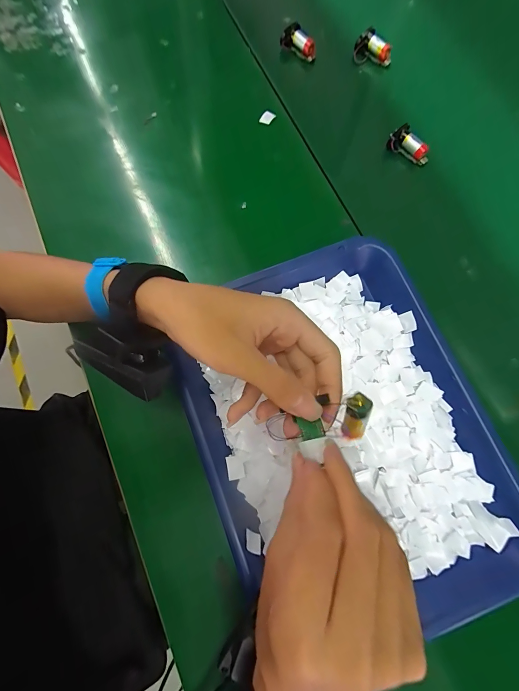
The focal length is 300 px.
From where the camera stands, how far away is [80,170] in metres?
0.53

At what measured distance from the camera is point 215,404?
0.29 m

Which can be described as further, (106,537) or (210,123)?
(210,123)

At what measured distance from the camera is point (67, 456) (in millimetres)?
318

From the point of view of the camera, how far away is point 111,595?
0.956ft

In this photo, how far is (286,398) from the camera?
174 mm

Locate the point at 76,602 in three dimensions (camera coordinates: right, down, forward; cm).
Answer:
(-17.1, 24.1, 28.3)

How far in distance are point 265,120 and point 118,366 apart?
37.5 centimetres

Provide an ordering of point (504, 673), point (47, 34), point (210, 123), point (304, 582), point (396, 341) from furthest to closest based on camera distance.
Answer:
point (210, 123) → point (47, 34) → point (504, 673) → point (396, 341) → point (304, 582)

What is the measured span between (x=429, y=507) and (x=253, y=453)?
0.17 meters

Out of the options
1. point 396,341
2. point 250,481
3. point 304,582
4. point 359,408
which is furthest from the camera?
point 396,341

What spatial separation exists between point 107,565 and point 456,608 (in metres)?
0.32

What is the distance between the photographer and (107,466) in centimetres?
33.3

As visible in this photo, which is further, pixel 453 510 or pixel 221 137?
pixel 221 137

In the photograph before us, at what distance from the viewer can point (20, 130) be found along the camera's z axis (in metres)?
0.45

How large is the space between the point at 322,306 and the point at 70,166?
51.2 centimetres

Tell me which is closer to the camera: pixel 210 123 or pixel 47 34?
pixel 47 34

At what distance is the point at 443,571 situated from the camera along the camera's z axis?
0.27 metres

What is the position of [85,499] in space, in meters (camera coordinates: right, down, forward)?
(-0.183, 0.163, 0.319)

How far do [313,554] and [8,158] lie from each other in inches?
64.98

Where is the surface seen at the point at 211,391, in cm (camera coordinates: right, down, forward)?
(-4.8, 4.5, 30.1)

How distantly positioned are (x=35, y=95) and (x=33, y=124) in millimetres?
37

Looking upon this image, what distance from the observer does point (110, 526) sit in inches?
12.52
